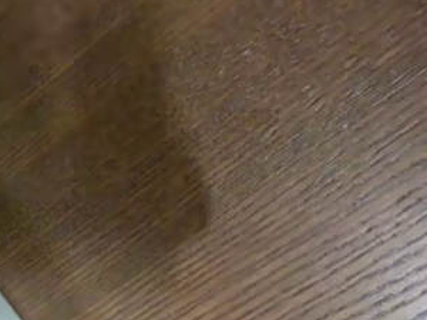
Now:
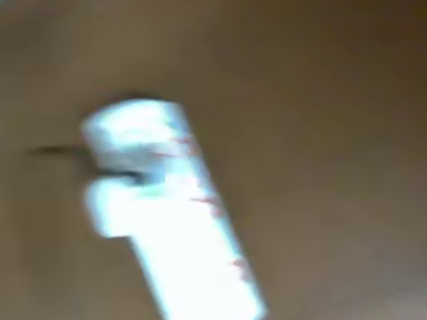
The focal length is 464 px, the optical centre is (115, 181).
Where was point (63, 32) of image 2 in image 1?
out of view
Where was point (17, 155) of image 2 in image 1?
out of view
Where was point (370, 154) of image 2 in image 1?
[327, 44]
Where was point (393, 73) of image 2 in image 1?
out of view
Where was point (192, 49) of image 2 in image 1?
out of view
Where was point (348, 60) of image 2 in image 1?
out of view
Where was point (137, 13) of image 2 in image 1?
out of view
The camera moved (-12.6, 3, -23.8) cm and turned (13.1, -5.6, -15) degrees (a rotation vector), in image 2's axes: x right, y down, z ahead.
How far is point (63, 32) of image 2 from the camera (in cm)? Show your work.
In image 1: out of view, so can't triangulate
Estimated depth ≈ 45.9 cm
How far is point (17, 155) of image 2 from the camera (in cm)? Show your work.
In image 1: out of view, so can't triangulate
Estimated depth ≈ 45.9 cm
